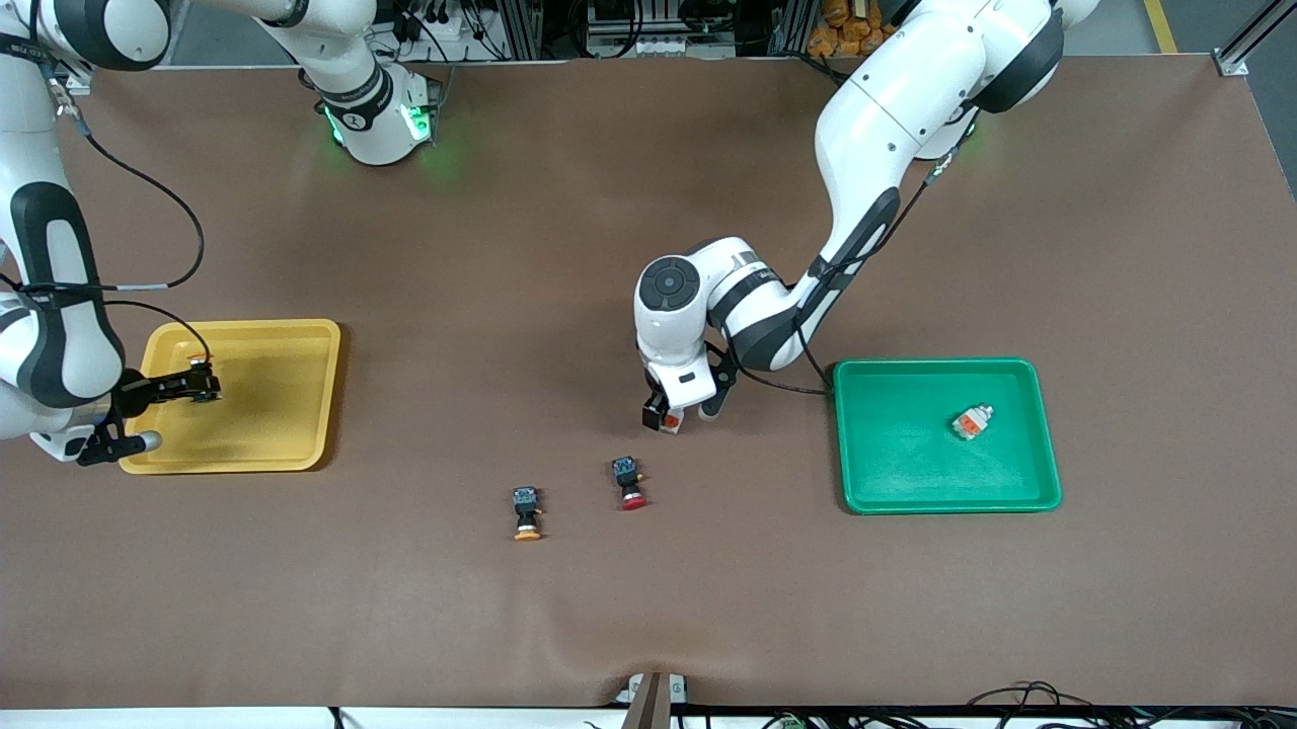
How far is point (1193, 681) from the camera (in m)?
0.95
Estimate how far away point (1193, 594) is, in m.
0.98
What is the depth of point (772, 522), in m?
1.04
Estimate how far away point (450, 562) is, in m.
1.02
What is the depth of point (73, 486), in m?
1.07
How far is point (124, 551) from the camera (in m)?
1.04
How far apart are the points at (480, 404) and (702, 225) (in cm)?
51.7
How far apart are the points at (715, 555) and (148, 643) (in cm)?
85.9
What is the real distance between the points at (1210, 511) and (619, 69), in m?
1.29
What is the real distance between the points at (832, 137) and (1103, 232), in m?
0.81
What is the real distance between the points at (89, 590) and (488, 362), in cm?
69.0
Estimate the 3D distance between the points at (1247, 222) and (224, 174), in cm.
192.5
